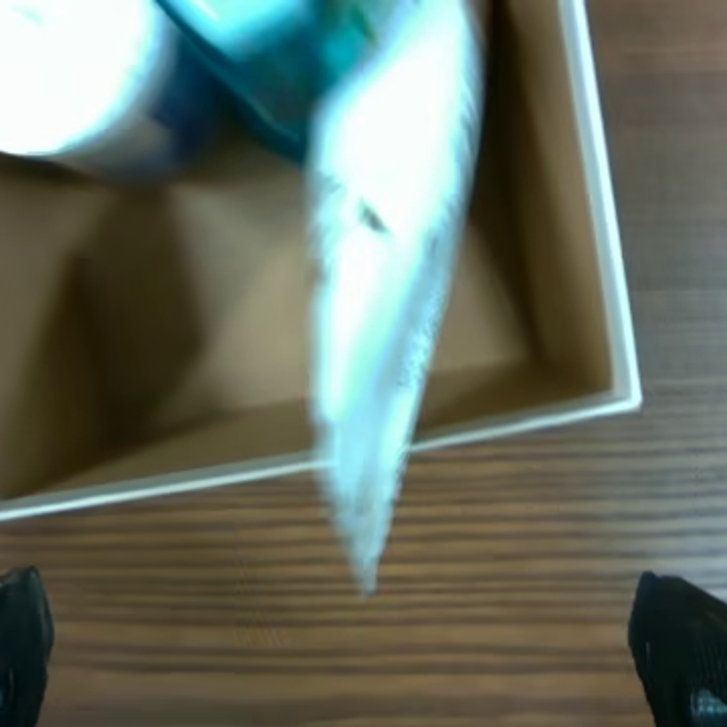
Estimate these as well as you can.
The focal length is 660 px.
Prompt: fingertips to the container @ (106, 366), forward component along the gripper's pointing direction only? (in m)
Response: 0.176m

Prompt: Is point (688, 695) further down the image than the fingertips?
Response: yes

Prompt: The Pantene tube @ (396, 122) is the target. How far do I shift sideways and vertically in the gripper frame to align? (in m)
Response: right by 0.008m; up by 0.060m

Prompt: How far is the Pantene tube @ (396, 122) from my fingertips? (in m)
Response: 0.096m

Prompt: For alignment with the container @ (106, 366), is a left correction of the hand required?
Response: yes

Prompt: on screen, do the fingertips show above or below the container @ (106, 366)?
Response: below

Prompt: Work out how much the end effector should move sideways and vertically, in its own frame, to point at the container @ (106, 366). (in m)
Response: left by 0.106m; down by 0.044m

